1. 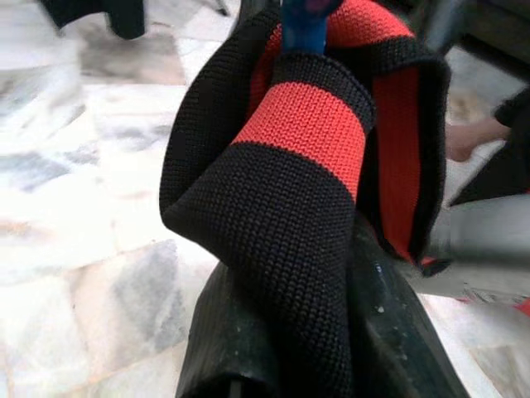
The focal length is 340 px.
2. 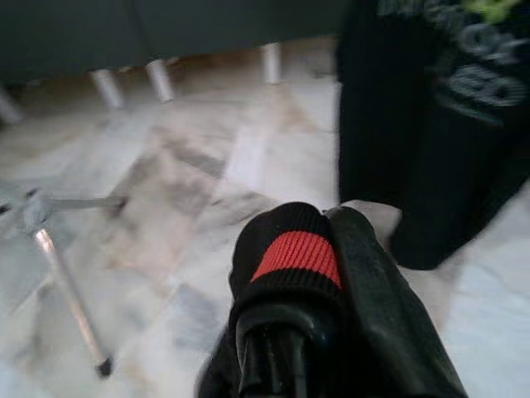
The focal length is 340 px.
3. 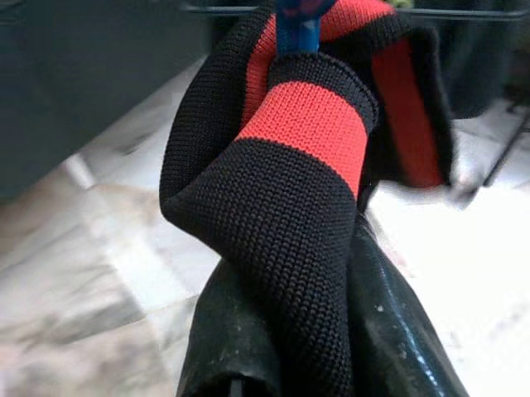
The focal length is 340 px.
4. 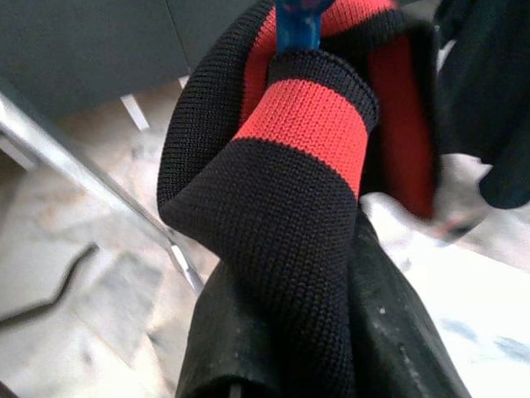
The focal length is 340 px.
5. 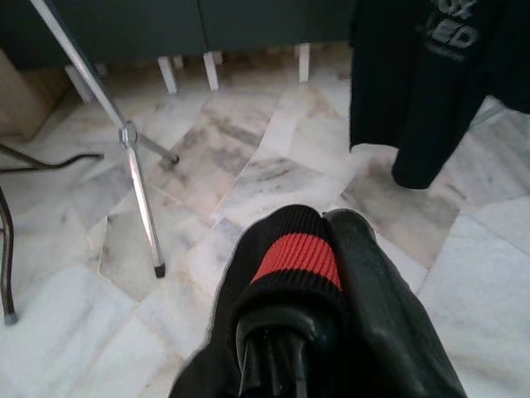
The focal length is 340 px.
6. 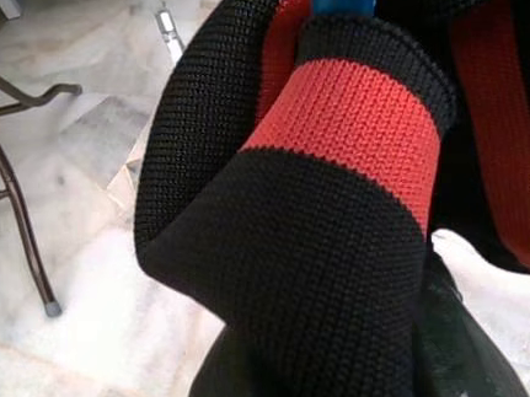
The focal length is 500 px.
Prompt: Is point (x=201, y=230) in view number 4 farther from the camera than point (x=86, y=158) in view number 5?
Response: no

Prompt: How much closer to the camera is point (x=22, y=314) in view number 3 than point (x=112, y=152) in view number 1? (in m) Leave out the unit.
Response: 0.135

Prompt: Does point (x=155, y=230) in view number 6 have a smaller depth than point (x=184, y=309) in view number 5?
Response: yes

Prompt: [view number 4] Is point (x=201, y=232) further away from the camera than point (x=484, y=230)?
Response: no

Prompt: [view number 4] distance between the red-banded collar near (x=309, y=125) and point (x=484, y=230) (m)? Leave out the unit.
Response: 0.937

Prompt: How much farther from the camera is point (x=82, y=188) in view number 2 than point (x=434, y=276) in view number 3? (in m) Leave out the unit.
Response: 0.170

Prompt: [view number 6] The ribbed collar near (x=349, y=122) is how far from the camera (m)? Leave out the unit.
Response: 0.059

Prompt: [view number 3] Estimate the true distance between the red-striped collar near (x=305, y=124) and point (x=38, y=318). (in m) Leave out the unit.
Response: 0.948

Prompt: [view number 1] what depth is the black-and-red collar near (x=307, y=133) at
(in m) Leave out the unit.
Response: 0.059

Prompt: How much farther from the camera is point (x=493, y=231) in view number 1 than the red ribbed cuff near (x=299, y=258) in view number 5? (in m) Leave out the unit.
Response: 0.210

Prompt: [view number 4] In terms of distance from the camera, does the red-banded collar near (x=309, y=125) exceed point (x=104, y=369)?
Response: no

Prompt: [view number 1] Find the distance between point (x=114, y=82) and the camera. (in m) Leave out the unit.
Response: 1.024

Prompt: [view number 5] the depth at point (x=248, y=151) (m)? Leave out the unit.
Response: 1.157

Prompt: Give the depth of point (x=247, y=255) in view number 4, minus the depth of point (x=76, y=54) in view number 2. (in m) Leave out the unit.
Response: -0.883

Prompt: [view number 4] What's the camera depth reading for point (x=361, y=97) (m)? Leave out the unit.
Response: 0.068

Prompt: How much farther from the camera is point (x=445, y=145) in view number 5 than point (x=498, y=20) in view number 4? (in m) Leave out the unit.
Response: 0.233

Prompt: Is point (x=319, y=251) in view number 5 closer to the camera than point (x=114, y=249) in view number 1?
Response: yes

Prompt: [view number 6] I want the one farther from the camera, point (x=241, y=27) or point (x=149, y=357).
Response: point (x=149, y=357)

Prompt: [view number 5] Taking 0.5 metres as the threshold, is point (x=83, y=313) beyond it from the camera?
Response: yes

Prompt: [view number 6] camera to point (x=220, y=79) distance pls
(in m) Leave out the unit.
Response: 0.081

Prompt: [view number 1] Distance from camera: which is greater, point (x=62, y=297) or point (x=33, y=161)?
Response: point (x=33, y=161)

